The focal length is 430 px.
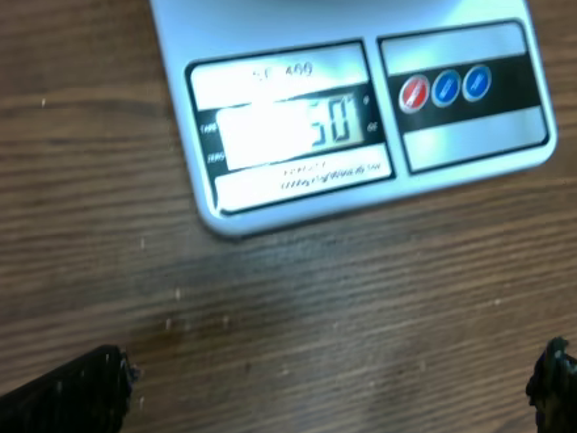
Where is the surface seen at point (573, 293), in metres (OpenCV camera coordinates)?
(0.126, 0.034, 0.174)

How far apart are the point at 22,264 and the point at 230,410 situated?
0.09 metres

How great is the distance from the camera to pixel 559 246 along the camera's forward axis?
178 millimetres

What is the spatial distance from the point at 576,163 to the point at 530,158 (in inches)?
1.51

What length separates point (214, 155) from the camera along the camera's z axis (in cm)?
15.4

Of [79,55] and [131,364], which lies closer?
[131,364]

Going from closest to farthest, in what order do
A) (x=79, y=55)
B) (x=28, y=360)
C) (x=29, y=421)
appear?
1. (x=29, y=421)
2. (x=28, y=360)
3. (x=79, y=55)

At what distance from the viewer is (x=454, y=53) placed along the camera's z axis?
0.17m

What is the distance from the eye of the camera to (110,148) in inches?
6.66

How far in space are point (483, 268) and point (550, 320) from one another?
38 millimetres

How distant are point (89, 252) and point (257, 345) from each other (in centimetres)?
6.9

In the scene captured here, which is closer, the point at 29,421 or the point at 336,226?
the point at 29,421

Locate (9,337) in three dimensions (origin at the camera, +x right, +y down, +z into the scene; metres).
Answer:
(-0.093, 0.041, 0.154)

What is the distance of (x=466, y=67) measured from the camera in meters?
0.17

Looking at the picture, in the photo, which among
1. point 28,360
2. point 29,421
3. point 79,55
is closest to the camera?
point 29,421

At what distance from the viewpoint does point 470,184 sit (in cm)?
18.0

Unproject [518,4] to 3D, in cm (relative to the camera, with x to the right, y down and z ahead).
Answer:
(10.0, -9.2, 17.4)

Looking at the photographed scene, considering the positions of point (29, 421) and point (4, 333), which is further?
point (4, 333)

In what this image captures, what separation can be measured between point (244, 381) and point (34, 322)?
0.07m

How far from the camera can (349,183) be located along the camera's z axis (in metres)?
0.16

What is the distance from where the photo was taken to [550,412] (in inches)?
3.42

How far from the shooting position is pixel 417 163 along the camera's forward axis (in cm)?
16.3

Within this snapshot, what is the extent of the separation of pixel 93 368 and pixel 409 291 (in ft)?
0.39
